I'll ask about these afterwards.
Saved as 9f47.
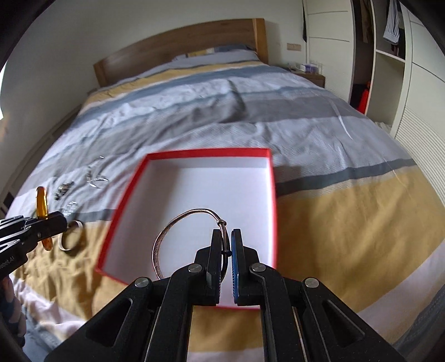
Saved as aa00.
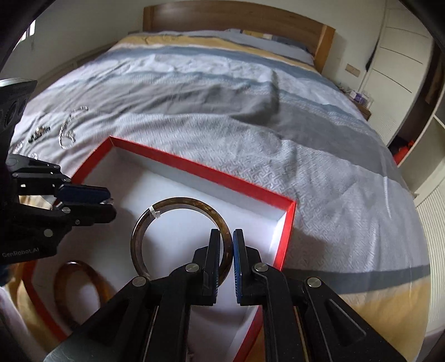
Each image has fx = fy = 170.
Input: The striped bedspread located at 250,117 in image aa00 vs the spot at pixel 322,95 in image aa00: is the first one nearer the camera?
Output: yes
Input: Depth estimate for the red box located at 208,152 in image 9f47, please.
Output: 259 mm
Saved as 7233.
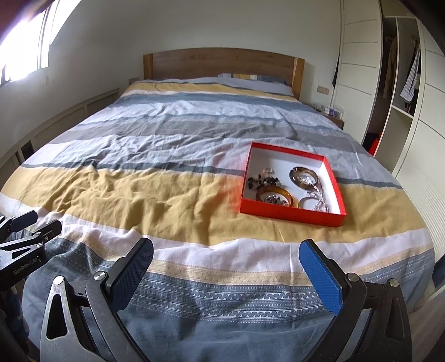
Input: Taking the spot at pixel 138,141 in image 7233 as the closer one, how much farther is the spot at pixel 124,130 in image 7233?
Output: 82 mm
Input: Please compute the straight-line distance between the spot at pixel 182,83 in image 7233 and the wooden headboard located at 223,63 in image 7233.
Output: 561 mm
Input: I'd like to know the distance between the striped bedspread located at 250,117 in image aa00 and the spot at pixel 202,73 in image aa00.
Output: 276 mm
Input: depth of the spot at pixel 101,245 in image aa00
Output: 125 mm
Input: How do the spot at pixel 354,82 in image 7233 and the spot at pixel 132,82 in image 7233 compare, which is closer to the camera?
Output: the spot at pixel 354,82 in image 7233
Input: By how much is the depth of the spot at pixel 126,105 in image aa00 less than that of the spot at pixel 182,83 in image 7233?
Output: 1081 mm
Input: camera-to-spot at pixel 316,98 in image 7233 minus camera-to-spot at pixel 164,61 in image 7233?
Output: 224 mm
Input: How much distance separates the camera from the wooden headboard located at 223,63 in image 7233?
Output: 1499 mm
